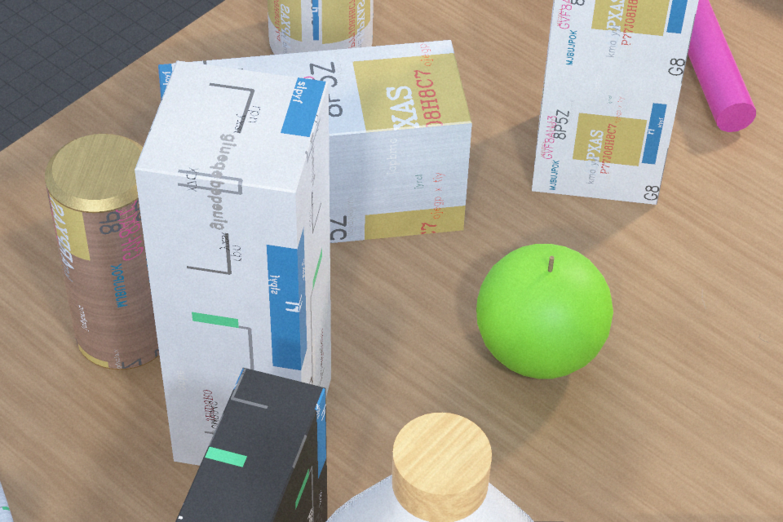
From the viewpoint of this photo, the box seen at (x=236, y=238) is 74.2cm away.
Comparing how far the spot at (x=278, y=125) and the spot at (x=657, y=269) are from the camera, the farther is the spot at (x=657, y=269).
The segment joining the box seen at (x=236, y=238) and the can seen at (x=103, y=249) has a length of 12.7cm.
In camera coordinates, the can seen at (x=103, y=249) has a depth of 84.4cm.
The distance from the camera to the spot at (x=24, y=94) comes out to 229.4cm.
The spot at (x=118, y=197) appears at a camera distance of 82.5cm.
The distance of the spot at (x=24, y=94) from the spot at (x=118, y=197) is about 152.5cm.
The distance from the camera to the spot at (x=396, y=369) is 92.8cm.
